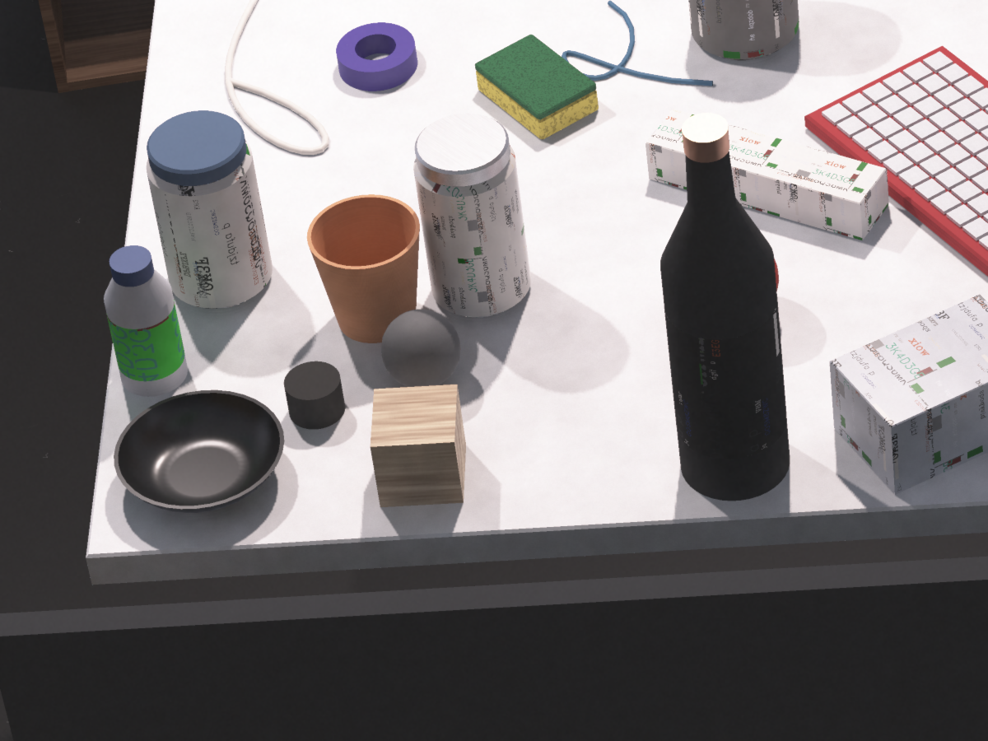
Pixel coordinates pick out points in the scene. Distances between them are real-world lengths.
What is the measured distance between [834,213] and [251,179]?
0.424m

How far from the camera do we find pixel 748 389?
295.9cm

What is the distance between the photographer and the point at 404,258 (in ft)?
10.275

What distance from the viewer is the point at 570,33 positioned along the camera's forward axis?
11.242 ft

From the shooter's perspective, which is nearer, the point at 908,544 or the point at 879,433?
the point at 879,433

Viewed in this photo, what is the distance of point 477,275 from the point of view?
3158 millimetres

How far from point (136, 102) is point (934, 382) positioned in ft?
5.468

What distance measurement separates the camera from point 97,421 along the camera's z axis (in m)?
4.151

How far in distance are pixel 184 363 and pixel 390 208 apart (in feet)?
0.610

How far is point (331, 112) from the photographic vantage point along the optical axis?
11.105 ft

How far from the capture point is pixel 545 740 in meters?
2.802

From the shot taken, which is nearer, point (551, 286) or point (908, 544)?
point (551, 286)

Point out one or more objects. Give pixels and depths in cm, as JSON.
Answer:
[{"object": "bottle", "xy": [144, 324], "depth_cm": 312.0}]

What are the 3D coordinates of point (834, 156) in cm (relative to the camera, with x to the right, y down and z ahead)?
(24.9, -15.6, 322.8)

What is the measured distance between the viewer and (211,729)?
2801mm

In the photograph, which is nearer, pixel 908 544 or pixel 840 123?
pixel 840 123

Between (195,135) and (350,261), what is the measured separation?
0.146 m

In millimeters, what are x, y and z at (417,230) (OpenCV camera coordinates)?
(-55, -100, 3144)
